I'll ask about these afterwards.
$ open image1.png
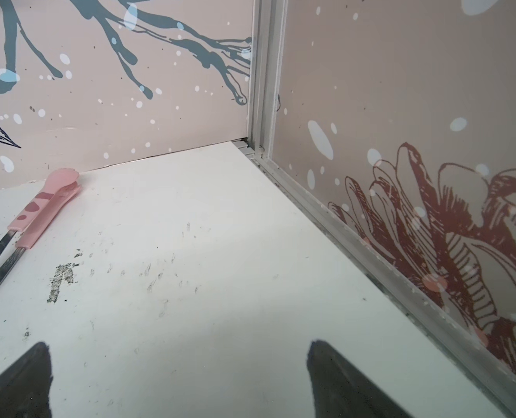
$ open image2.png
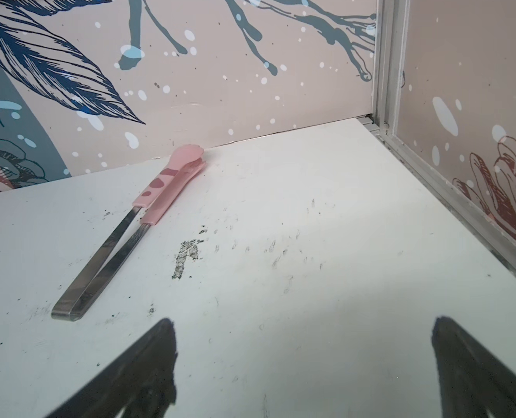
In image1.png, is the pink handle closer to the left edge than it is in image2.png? yes
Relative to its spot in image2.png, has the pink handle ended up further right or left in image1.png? left
